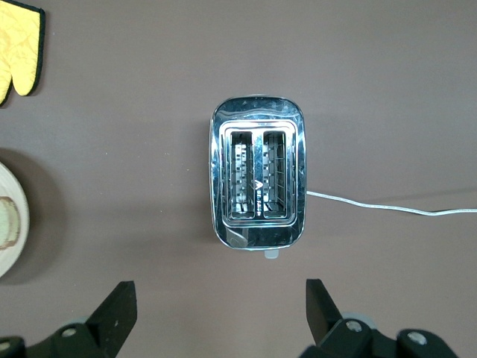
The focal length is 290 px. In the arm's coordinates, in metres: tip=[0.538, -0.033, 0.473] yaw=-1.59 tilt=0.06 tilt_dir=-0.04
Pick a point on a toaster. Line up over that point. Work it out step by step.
Toaster: pixel (258, 183)
Spot straight below the gripper: (231, 206)
Gap right in the image ~ 0.044 m
Gap up in the image ~ 0.037 m
Image right, in the arm's axes = (cos(yaw), sin(yaw)) = (cos(-1.59), sin(-1.59)) = (-0.019, -1.000)
Image up, in the arm's axes = (-sin(yaw), cos(yaw)) = (1.000, -0.019)
Move = gap right * image right + gap up * image up = 0.044 * (-0.019, -1.000) + 0.037 * (1.000, -0.019) = (0.036, -0.045) m
New position = tip + move = (0.538, -0.033) + (0.036, -0.045) = (0.574, -0.078) m
Distance to move = sqrt(0.036**2 + (-0.045)**2) = 0.058 m
Lined up already (within 0.02 m)? 0.058 >= 0.02, so no
